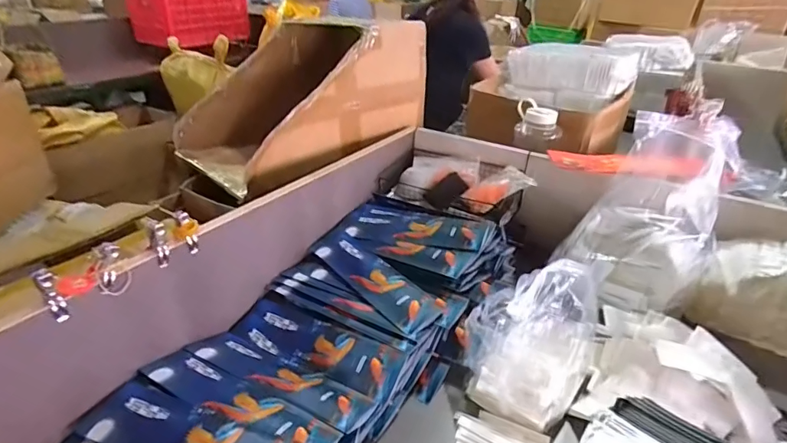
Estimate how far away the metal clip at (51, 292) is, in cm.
48.0
